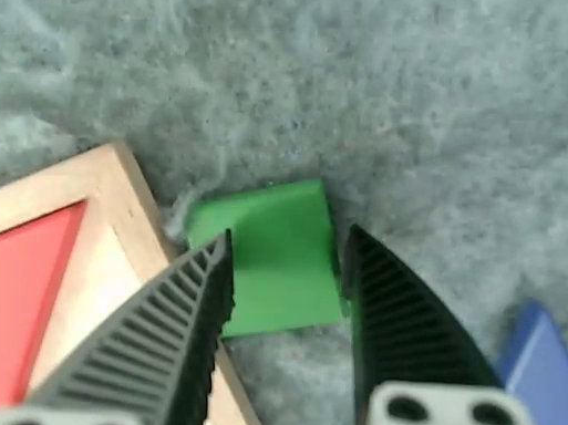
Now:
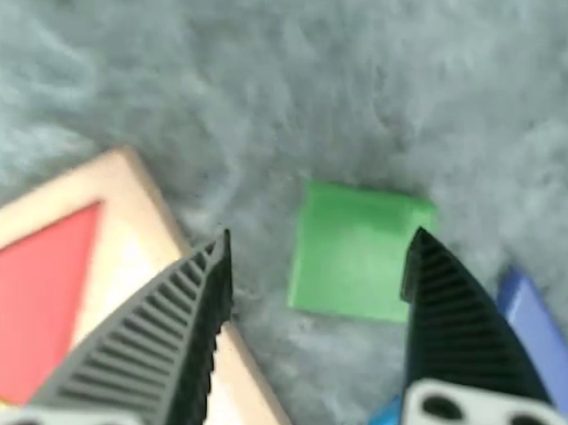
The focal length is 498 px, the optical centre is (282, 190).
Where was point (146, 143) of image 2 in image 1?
[132, 140]
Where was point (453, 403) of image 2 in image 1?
on the gripper
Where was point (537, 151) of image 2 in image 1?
[566, 175]
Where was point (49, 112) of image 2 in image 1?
[23, 99]
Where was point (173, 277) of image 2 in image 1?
on the gripper
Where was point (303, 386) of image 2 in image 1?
[290, 417]
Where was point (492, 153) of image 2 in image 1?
[516, 174]
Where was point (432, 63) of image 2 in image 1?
[456, 71]
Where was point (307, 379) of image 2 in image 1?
[294, 410]
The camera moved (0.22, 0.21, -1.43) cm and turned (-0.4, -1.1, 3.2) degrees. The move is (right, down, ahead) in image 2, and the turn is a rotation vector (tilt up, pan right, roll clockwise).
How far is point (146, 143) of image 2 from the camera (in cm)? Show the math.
In image 1: (132, 140)
Lens distortion: small
With the camera's turn undone = (132, 140) rotated by (0.4, 1.1, -3.2) degrees = (140, 145)
Parallax in x = 140 - 146 = -6 px, too small to triangulate
Depth by eye ≈ 13.8 cm
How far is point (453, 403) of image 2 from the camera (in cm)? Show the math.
In image 1: it moves with the camera, so can't triangulate
Depth by eye ≈ 7.3 cm
